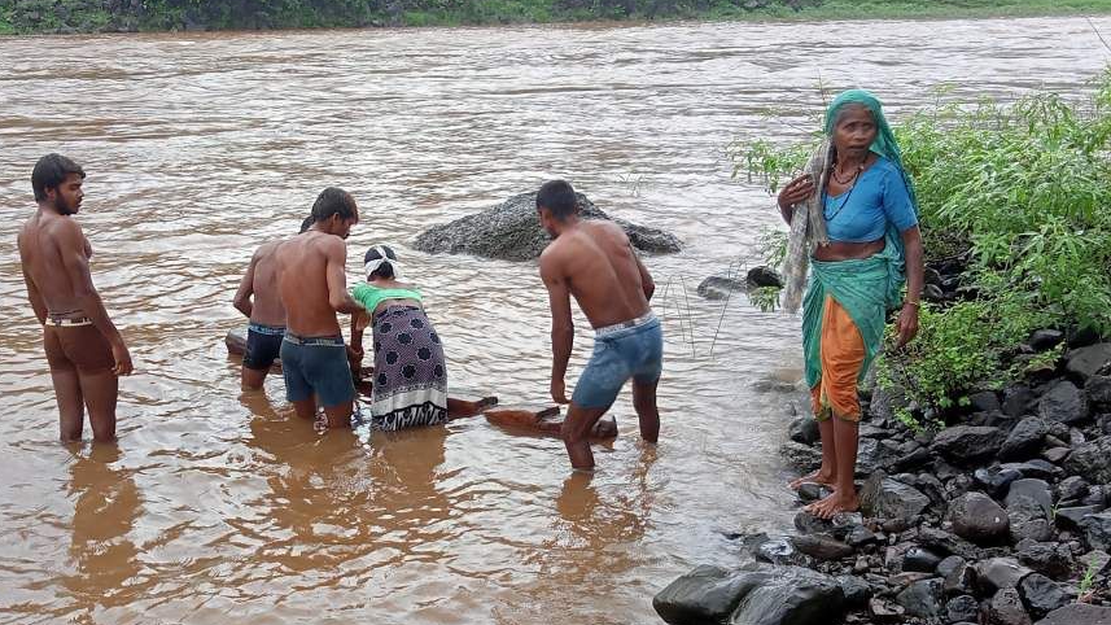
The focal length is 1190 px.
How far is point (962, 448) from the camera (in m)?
5.473
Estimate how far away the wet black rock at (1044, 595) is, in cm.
411.3
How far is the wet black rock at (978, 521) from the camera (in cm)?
473.8
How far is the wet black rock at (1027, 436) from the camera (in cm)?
535.2
